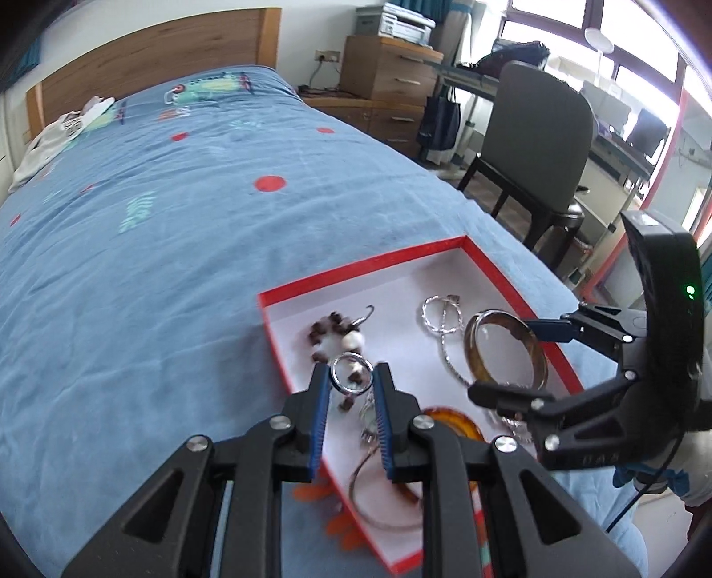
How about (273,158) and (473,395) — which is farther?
(273,158)

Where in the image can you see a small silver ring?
(350, 374)

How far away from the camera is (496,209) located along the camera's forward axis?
1.30 metres

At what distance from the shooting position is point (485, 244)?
32.4 centimetres

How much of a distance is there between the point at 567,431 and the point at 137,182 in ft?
1.92

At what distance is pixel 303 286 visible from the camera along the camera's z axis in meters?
0.20

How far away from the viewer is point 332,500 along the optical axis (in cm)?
13.7

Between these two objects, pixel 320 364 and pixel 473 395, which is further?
pixel 473 395

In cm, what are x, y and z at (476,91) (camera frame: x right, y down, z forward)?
(58.3, -97.5, 90.2)

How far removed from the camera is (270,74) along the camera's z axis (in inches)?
35.59

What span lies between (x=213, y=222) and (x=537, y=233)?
3.097 ft

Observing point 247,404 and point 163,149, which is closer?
point 247,404

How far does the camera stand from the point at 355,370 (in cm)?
12.1

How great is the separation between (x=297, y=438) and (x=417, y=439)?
3.7 centimetres

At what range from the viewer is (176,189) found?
1.051ft

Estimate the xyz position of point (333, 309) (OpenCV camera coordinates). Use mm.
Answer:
(-16, 8, 225)

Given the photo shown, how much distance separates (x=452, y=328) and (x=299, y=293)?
0.442 ft

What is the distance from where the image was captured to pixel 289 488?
0.14 metres
